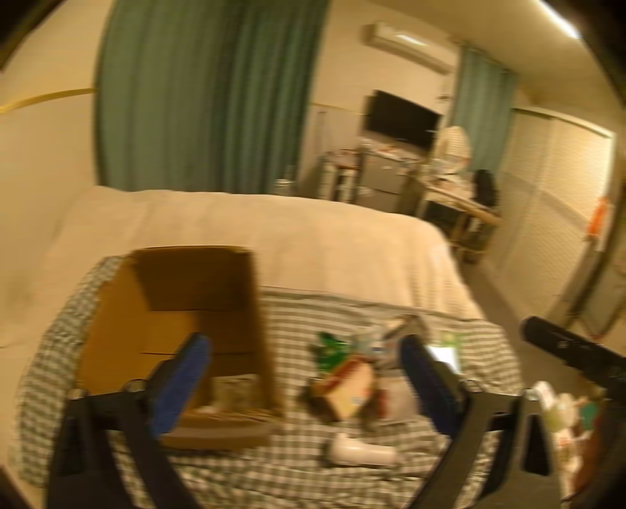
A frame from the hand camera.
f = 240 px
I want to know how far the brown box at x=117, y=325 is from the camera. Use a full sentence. The brown box at x=117, y=325 sits 24.9 cm from the camera.
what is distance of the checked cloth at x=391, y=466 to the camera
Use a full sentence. The scene depth at the checked cloth at x=391, y=466 is 23.6 cm.
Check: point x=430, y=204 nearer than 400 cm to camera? Yes
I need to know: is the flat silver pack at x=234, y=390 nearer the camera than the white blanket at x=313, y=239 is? Yes
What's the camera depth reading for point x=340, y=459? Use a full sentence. The depth of point x=340, y=459 is 22.9 cm.
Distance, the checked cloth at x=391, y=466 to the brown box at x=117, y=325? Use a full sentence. The vector from the checked cloth at x=391, y=466 to the brown box at x=117, y=325 has a length of 45.1 cm.
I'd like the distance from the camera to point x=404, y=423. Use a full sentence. The z-distance from the camera to point x=404, y=423 is 29.7 cm.
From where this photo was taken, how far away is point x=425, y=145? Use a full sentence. The camera is separated from point x=425, y=145 by 203.2 cm.
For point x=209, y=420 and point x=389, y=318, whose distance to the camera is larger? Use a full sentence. Of point x=209, y=420 and point x=389, y=318, the camera is farther from point x=389, y=318.
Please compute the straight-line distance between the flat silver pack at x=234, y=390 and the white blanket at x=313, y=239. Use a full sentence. The 3D distance between the flat silver pack at x=234, y=390 and the white blanket at x=313, y=239 comes to 38.8 cm.
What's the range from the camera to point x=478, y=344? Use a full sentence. The range from the camera to point x=478, y=344 is 44.6 cm.
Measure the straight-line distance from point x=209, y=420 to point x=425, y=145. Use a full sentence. As the crow flies, point x=209, y=420 to point x=425, y=145 is 254.6 cm.
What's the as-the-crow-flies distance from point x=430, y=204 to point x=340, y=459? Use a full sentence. The straight-line distance between point x=430, y=204 and point x=340, y=459 is 217.8 cm.
